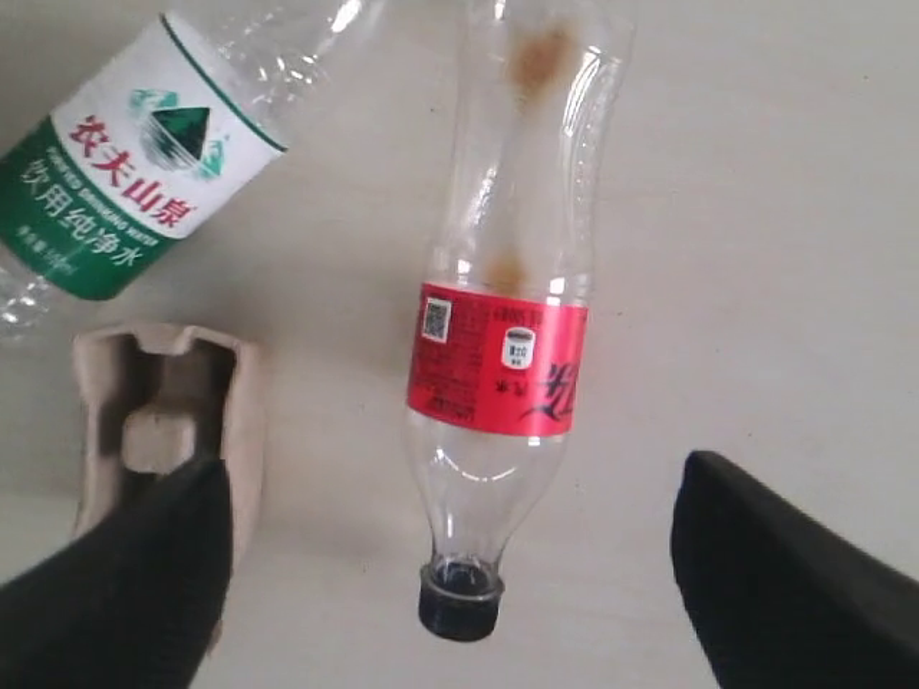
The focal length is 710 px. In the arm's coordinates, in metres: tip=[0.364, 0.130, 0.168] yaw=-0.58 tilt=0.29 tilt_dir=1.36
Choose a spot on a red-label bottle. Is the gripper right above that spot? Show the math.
Red-label bottle: at (496, 373)
Going straight down, the gripper lands at: (486, 383)
Gap right in the picture ≈ 0.003 m
Gap up in the picture ≈ 0.003 m
Picture right, in the arm's axes = (cos(yaw), sin(yaw)) = (cos(-0.58), sin(-0.58)) = (0.836, -0.548)
Picture up, in the arm's axes = (-sin(yaw), cos(yaw)) = (0.548, 0.836)
Move = gap right * picture right + gap up * picture up = 0.003 * (0.836, -0.548) + 0.003 * (0.548, 0.836) = (0.004, 0.001) m
New position = tip + move = (0.364, 0.130) + (0.004, 0.001) = (0.368, 0.131) m
Length of the move = sqrt(0.004^2 + 0.001^2) = 0.004 m
Lined up (within 0.02 m)? 0.004 < 0.02, so yes
